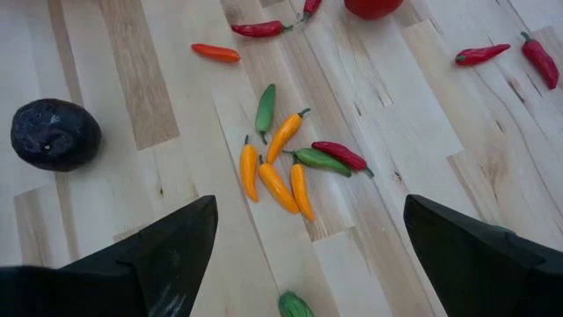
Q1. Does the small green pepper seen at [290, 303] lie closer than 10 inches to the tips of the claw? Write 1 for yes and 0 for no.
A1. 1

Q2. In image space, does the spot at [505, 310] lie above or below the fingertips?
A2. Below.

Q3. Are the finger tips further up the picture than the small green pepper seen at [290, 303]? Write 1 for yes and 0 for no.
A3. 1.

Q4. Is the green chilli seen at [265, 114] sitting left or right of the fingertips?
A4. Left.

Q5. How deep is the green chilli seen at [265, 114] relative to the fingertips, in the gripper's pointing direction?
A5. 0.188 meters.

